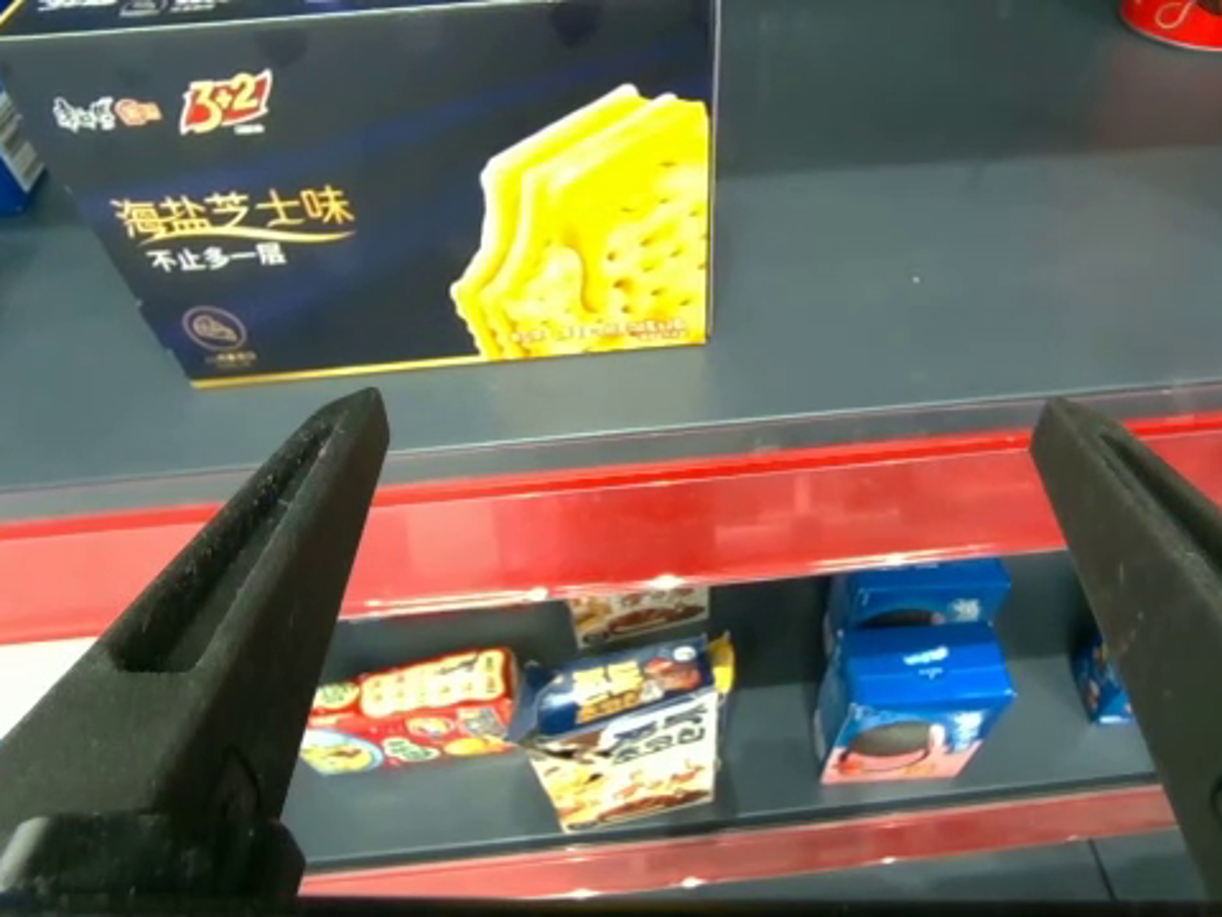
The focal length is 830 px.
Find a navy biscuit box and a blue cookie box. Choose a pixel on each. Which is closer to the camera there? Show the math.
Navy biscuit box: at (385, 182), depth: about 20.4 cm
Blue cookie box: at (912, 673), depth: about 48.2 cm
Comparison: 20.4 < 48.2
Answer: navy biscuit box
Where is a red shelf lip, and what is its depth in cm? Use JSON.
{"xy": [505, 538], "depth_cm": 23.7}
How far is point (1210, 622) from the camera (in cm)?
8.3
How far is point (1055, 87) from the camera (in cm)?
34.1
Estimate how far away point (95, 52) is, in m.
0.179
